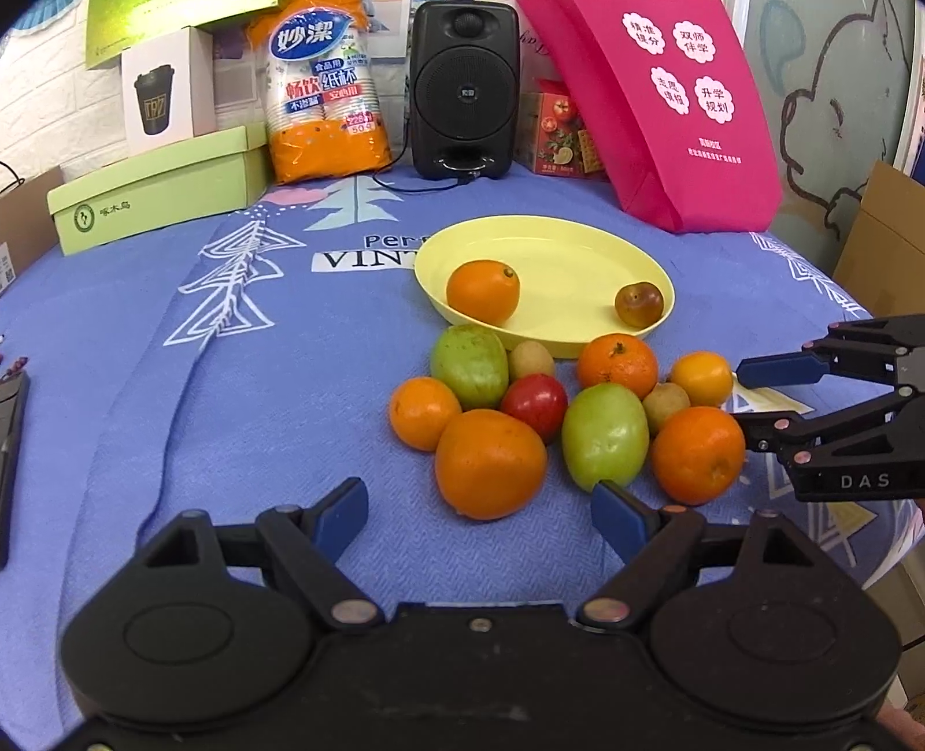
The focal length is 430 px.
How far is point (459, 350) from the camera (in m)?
0.203
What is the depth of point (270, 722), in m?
0.035
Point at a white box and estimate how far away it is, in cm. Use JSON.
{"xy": [165, 87], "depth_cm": 30.4}
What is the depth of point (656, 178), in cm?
38.8
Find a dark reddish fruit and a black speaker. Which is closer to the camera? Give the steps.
Dark reddish fruit: pixel (637, 302), depth ~ 25.7 cm
Black speaker: pixel (464, 87), depth ~ 40.6 cm
Depths: 25.7 < 40.6
Closer: dark reddish fruit
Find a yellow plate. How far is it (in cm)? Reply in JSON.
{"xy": [584, 255], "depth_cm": 35.3}
